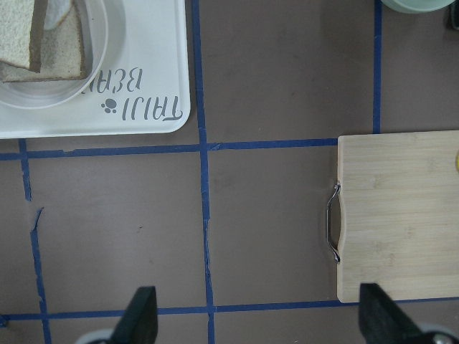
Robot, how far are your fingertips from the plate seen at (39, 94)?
0.422 meters
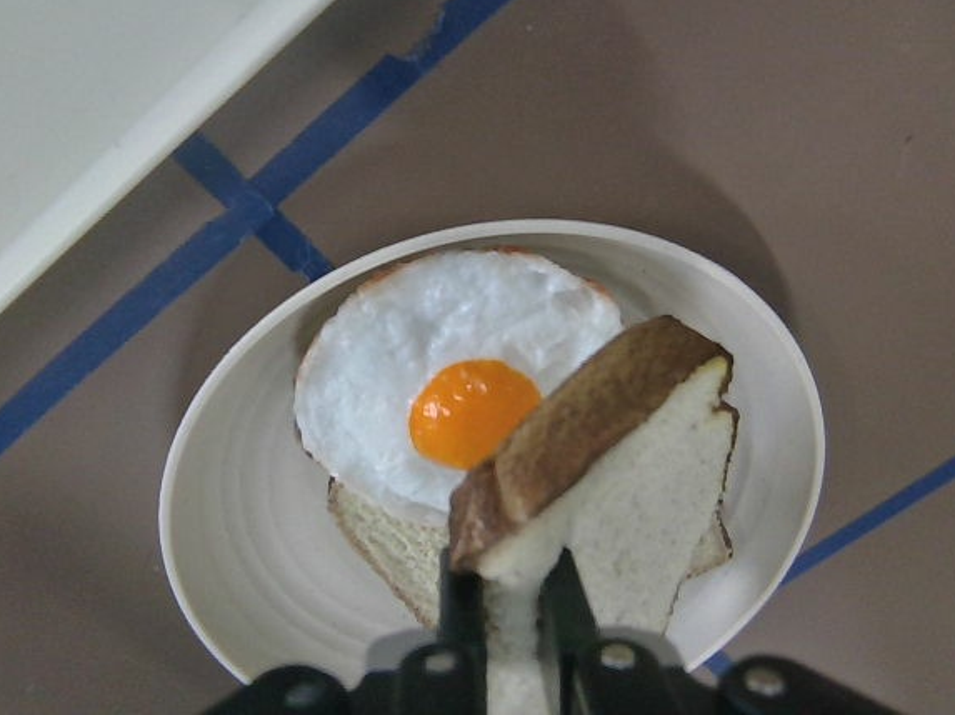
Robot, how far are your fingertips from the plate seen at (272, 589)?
0.123 meters
